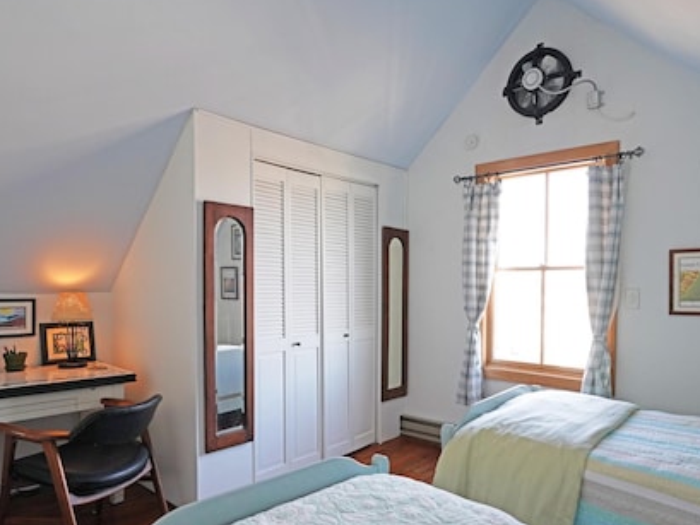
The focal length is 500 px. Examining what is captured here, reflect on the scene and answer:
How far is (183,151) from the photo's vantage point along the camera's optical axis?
2868 millimetres

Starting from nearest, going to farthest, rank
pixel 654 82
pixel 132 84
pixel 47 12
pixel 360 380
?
pixel 47 12 → pixel 132 84 → pixel 654 82 → pixel 360 380

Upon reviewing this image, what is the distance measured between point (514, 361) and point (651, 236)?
1.27 metres

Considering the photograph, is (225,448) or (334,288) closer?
(225,448)

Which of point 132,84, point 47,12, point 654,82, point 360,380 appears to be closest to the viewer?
point 47,12

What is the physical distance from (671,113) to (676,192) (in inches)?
18.7

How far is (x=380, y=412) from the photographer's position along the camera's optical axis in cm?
398

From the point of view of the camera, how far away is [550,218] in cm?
365

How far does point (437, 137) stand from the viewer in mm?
4134

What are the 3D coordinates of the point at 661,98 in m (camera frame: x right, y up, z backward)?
(1.90, 0.99, -3.14)

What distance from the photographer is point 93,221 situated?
304 centimetres

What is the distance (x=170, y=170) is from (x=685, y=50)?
284 centimetres

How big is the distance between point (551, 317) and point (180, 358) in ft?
8.36

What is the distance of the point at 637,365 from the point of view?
315 cm

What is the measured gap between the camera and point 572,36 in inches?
138

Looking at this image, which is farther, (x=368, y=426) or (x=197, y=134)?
(x=368, y=426)

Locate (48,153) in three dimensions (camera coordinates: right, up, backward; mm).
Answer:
(-1487, 532, -2549)

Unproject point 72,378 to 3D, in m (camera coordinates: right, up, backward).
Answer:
(-1.56, -0.66, -2.81)

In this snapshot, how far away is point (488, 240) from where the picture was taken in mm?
3754

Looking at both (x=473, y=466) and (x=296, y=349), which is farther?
(x=296, y=349)

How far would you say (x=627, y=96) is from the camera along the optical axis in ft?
10.7

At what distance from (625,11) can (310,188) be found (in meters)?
2.04

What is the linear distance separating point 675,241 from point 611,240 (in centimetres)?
34
